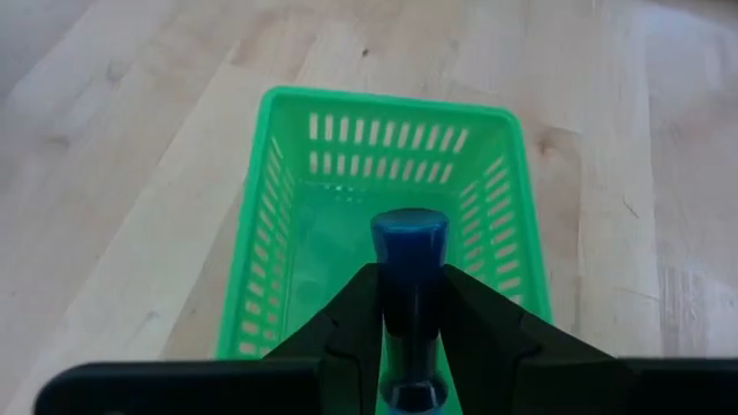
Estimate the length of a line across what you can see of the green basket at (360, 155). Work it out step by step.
Physical span ≈ 11.5 cm
Edge pixels: (239, 226), (530, 188)
Apparent span = √((530 − 239)² + (226 − 188)²) = 293 px
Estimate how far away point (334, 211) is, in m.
0.199
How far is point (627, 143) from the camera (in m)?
0.245
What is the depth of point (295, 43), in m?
0.245
